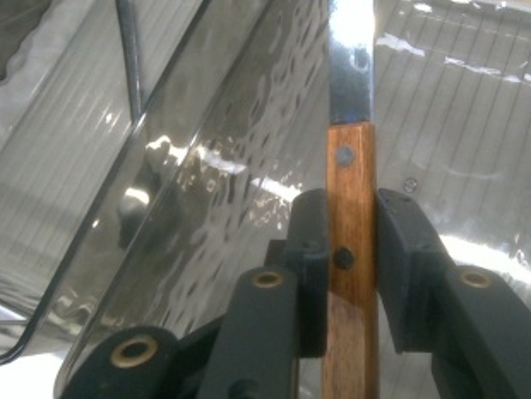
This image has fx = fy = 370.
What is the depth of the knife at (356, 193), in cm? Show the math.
True size ≈ 1.1 cm
Edges: (328, 193), (374, 193)
Size in pixels = 374 - 328 = 46 px
Depth = focal length × true size / size in pixels = 370 × 1.1 / 46 = 8.8 cm
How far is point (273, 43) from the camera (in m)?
0.161
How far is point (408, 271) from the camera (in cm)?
7.0
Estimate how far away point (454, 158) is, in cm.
19.6
